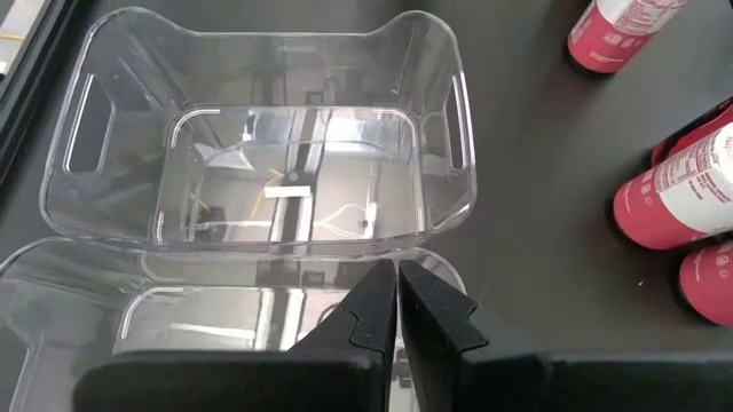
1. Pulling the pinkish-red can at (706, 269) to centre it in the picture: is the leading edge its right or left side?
left
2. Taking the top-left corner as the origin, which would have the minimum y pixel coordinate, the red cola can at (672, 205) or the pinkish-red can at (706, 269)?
the red cola can
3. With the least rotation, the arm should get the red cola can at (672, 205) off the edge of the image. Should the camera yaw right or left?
left
